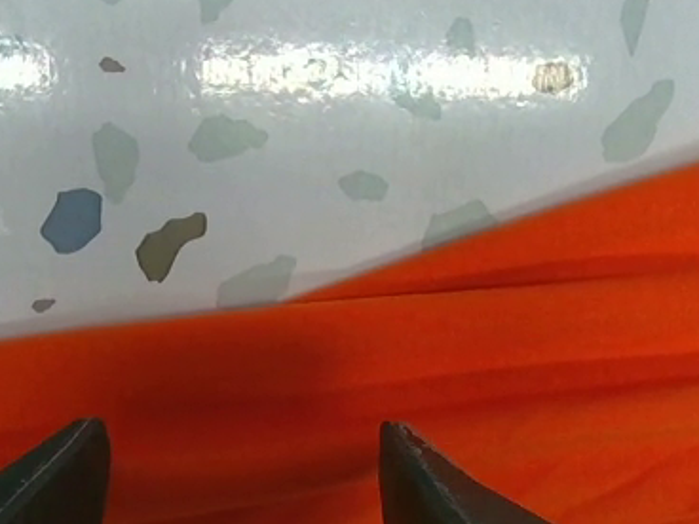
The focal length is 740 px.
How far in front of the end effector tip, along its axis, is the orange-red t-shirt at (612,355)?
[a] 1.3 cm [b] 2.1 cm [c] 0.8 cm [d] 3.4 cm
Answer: [d]
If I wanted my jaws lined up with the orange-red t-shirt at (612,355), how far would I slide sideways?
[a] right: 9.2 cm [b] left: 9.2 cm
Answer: [a]
